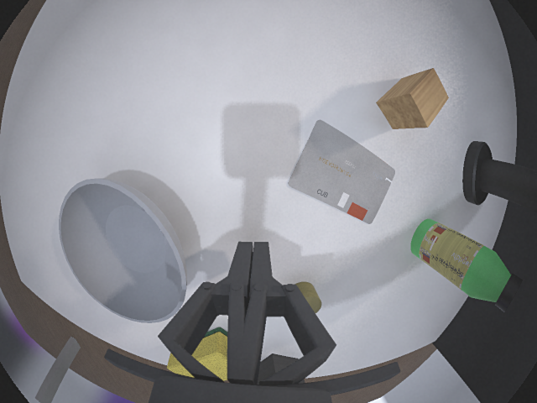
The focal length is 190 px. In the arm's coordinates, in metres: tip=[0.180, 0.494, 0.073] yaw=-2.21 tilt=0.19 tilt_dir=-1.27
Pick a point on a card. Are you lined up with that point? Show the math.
Card: pixel (341, 173)
Going straight down, the gripper lands at: (252, 243)
Error right in the picture ≈ 0.068 m
Error up in the picture ≈ 0.053 m
Picture right, in the arm's axes = (cos(yaw), sin(yaw)) = (cos(-2.21), sin(-2.21)) = (-0.597, -0.803)
Picture up, in the arm's axes = (-sin(yaw), cos(yaw)) = (0.803, -0.597)
Move = error right × picture right + error up × picture up = 0.068 × (-0.597, -0.803) + 0.053 × (0.803, -0.597) = (0.002, -0.086) m
Goal = tip + move = (0.180, 0.494) + (0.002, -0.086) = (0.182, 0.408) m
Length of the move = √(0.002² + (-0.086)²) = 0.086 m
Lined up (within 0.02 m)? 0.086 ≥ 0.02, so no
